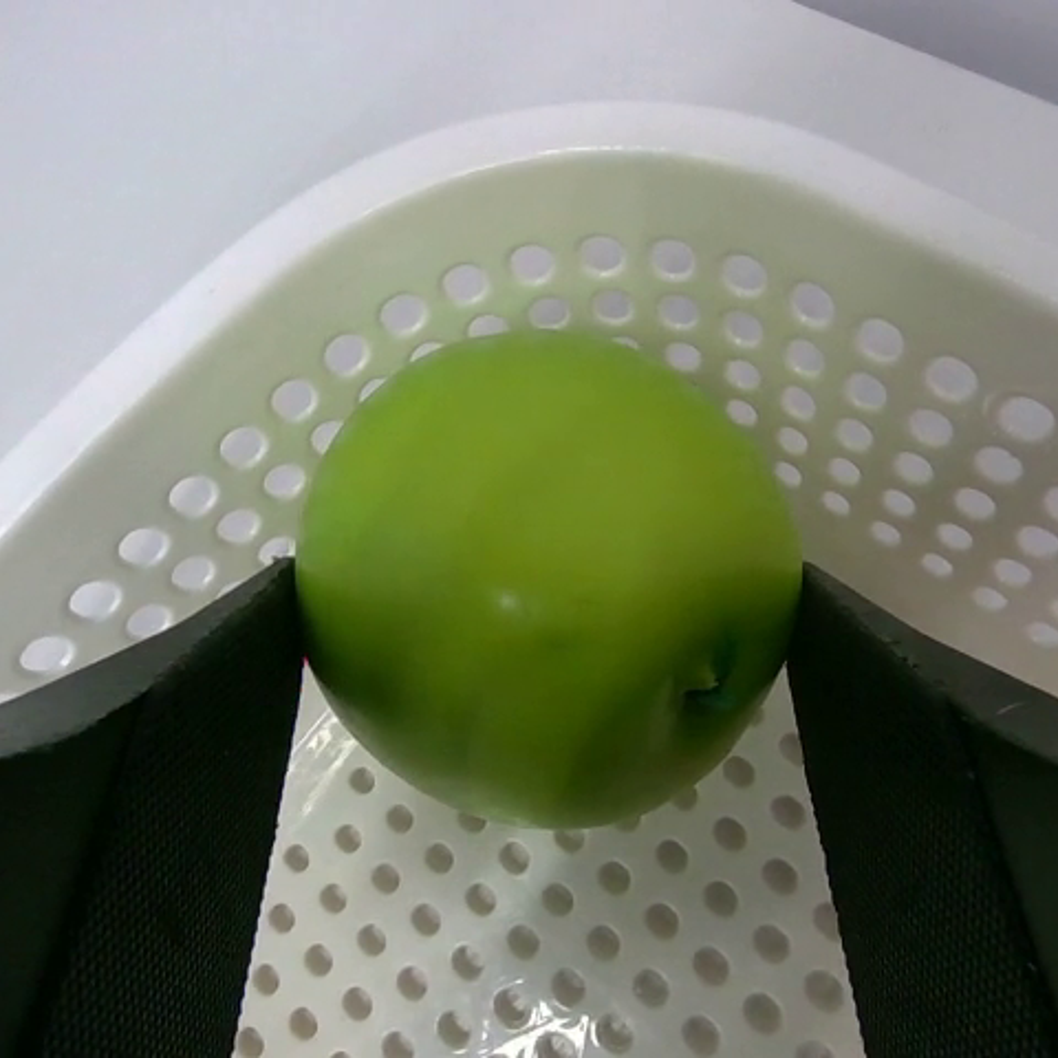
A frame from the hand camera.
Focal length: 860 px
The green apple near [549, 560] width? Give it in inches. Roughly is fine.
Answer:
3
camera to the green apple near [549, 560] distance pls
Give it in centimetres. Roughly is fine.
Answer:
11
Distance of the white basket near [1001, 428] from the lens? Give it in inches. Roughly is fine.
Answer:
5
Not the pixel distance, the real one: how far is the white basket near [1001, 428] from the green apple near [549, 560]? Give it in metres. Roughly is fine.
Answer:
0.07
